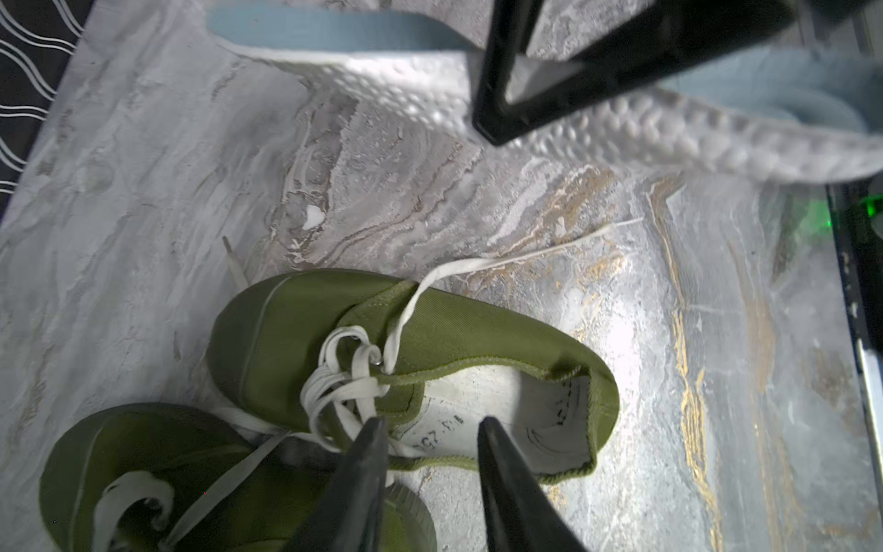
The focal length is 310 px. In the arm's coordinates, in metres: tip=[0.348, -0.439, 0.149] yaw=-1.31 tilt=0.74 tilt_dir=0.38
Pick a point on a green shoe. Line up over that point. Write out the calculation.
Green shoe: pixel (470, 361)
Spot straight below the gripper: (454, 390)
Offset right in the image ~ 0.012 m
Offset up in the image ~ 0.018 m
Image right, in the arm's axes = (cos(yaw), sin(yaw)) = (cos(-1.31), sin(-1.31)) = (0.258, -0.966)
Image up, in the arm's axes = (-sin(yaw), cos(yaw)) = (0.966, 0.258)
Move = offset right * image right + offset up * image up = 0.012 * (0.258, -0.966) + 0.018 * (0.966, 0.258) = (0.020, -0.007) m
Goal = tip + move = (0.348, -0.439) + (0.020, -0.007) = (0.368, -0.446) m
Length of the move = sqrt(0.020**2 + (-0.007)**2) = 0.021 m
Already lined up (within 0.02 m)? 0.021 >= 0.02, so no
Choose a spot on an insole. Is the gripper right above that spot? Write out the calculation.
Insole: pixel (452, 418)
Spot straight below the gripper: (454, 390)
Offset right in the image ~ -0.001 m
Offset up in the image ~ -0.016 m
Image right, in the arm's axes = (cos(yaw), sin(yaw)) = (cos(-1.31), sin(-1.31)) = (0.258, -0.966)
Image up, in the arm's axes = (-sin(yaw), cos(yaw)) = (0.966, 0.258)
Move = offset right * image right + offset up * image up = -0.001 * (0.258, -0.966) + (-0.016) * (0.966, 0.258) = (-0.016, -0.003) m
Goal = tip + move = (0.348, -0.439) + (-0.016, -0.003) = (0.332, -0.442) m
Length of the move = sqrt((-0.016)**2 + (-0.003)**2) = 0.016 m
Lined up (within 0.02 m)? 0.016 < 0.02, so yes
